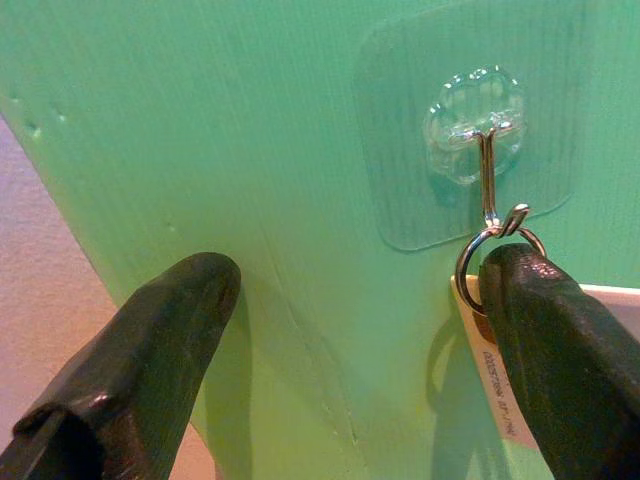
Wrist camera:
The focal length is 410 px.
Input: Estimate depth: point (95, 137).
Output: Along the camera's viewing axis, point (95, 137) is 0.086 m out.
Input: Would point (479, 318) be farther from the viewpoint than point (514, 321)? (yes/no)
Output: yes
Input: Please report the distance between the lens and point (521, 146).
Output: Relative to the camera, point (521, 146) sits at a depth of 0.098 m.
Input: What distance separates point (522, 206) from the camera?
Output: The distance from the camera to point (522, 206) is 0.099 m.
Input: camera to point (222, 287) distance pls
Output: Point (222, 287) lies at roughly 0.095 m from the camera.
